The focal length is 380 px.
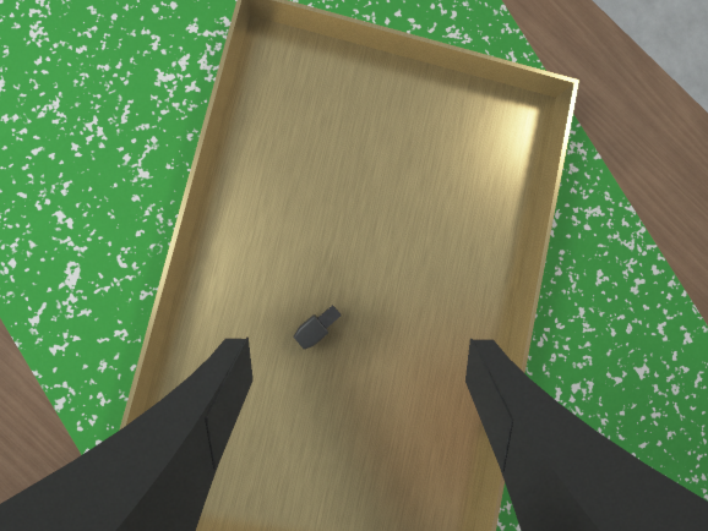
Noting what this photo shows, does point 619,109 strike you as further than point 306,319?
Yes

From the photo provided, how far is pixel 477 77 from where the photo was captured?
244 mm

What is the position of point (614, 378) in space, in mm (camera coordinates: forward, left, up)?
(245, -169, -73)

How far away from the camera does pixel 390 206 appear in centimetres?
23.6

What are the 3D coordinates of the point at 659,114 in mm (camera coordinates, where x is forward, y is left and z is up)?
(256, -212, 105)

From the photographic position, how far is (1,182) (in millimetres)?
223

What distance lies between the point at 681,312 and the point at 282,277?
26.5 centimetres

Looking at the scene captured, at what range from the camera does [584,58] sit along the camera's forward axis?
254 millimetres

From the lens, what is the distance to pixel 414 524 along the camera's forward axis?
22.9 cm

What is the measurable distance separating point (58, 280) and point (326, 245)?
159 mm

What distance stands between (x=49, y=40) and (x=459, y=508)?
38.0 centimetres

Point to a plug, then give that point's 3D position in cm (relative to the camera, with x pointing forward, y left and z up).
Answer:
(316, 328), at (21.9, 2.2, -3.6)

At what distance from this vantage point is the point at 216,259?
227 millimetres

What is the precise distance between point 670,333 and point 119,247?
1.168ft

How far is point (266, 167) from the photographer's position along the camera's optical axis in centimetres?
23.2

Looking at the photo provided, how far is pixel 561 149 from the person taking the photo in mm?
227

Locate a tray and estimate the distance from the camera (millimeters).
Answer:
(379,234), 235 millimeters
